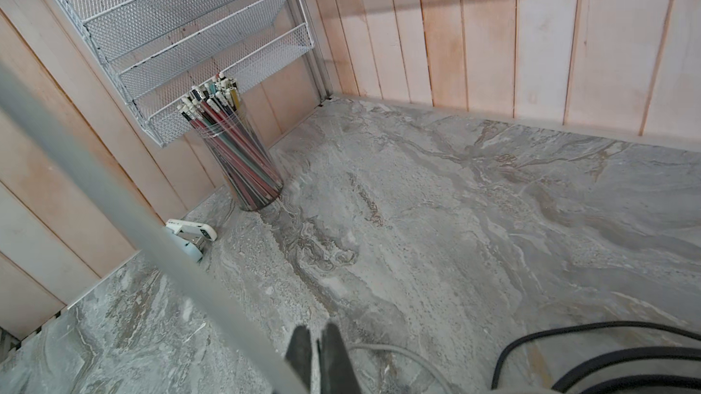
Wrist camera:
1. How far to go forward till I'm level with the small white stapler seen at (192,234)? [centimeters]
about 33.6 centimetres
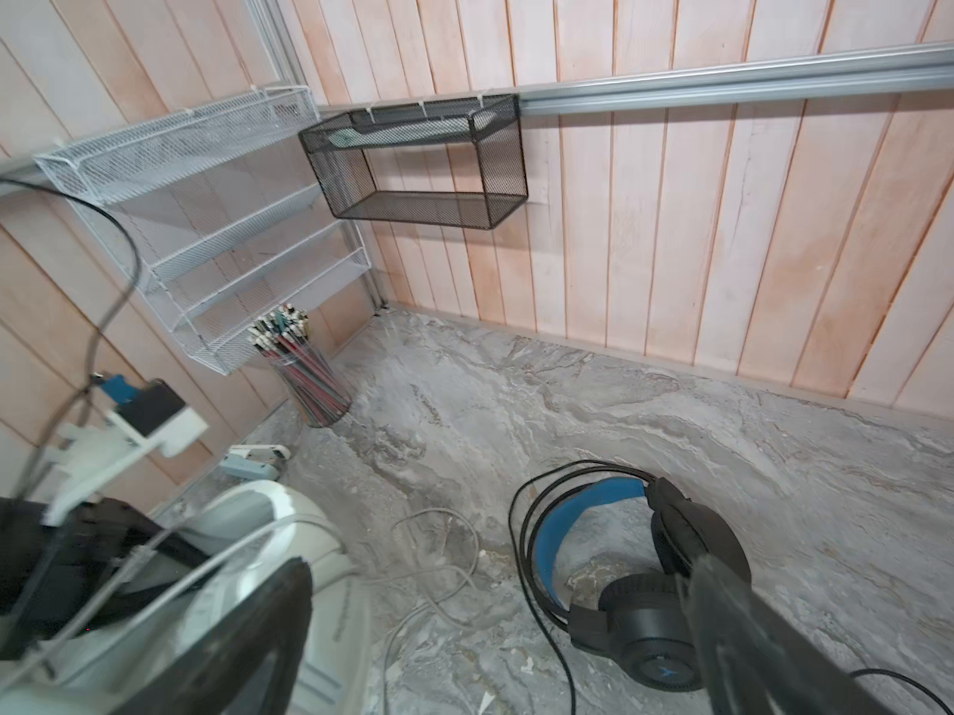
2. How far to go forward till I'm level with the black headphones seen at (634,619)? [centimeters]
about 13.8 centimetres
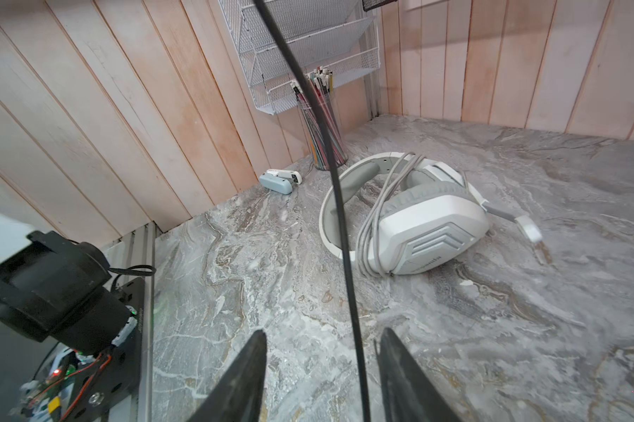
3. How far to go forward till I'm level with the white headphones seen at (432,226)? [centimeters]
about 11.6 centimetres
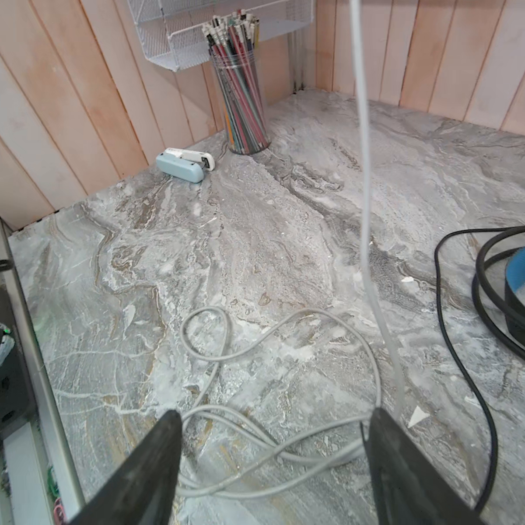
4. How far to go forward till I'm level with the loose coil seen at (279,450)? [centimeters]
about 7.6 centimetres
